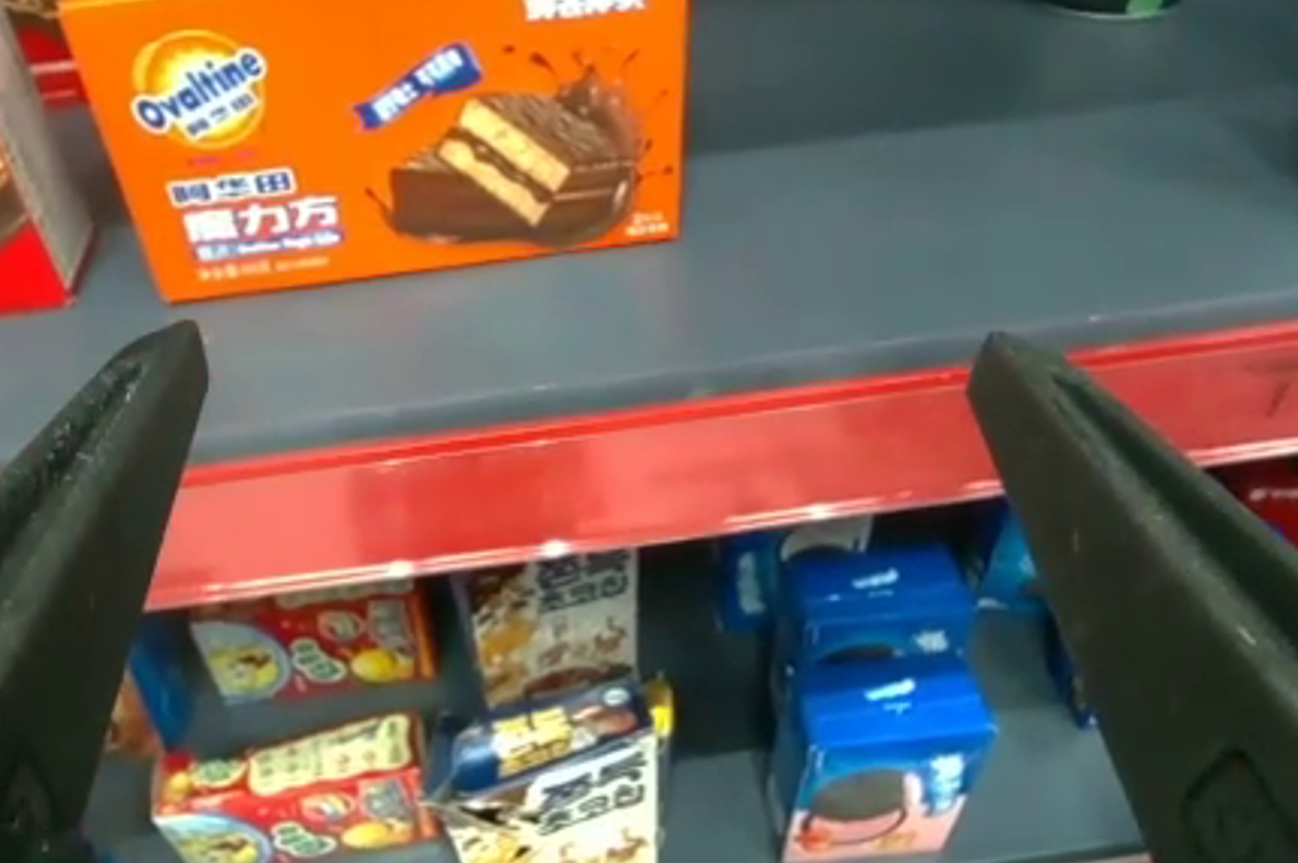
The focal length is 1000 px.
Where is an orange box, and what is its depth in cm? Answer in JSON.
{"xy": [384, 98], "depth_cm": 28.8}
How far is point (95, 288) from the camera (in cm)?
33.6
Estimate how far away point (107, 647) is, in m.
0.097
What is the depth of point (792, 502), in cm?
29.0
